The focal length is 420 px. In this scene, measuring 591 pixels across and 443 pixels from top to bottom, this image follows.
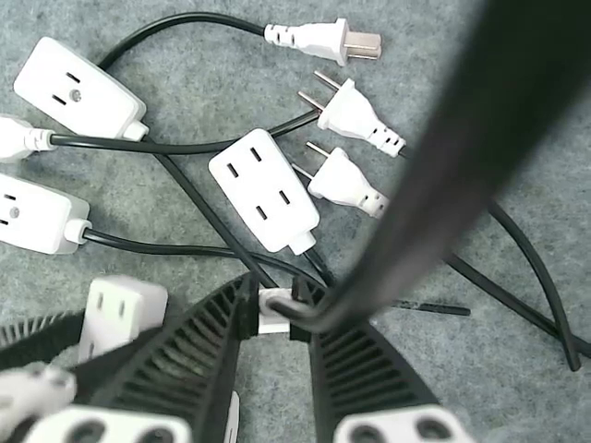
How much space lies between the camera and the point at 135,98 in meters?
0.196

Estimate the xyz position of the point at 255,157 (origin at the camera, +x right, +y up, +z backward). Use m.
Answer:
(-0.021, 0.028, -0.177)

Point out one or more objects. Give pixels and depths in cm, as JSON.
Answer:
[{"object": "block", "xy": [263, 189], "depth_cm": 17.9}]

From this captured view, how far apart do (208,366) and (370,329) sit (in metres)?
0.040

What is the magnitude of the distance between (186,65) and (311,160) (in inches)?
3.15

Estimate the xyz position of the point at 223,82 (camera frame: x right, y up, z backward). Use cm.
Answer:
(-4.0, 6.9, -20.6)

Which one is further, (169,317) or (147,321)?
(169,317)

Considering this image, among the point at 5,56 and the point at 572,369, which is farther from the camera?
the point at 5,56

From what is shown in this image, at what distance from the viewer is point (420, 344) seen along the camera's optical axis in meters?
0.189

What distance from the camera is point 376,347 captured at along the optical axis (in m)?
0.097

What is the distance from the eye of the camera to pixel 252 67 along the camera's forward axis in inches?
8.05

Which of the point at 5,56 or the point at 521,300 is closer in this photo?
the point at 521,300

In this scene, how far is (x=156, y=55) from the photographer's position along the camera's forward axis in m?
0.211

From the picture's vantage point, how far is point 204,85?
8.15 inches

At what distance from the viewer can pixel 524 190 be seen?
0.187 metres

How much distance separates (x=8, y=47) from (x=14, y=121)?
5.5 centimetres

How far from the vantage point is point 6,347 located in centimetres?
15.6

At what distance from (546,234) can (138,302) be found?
0.180 meters
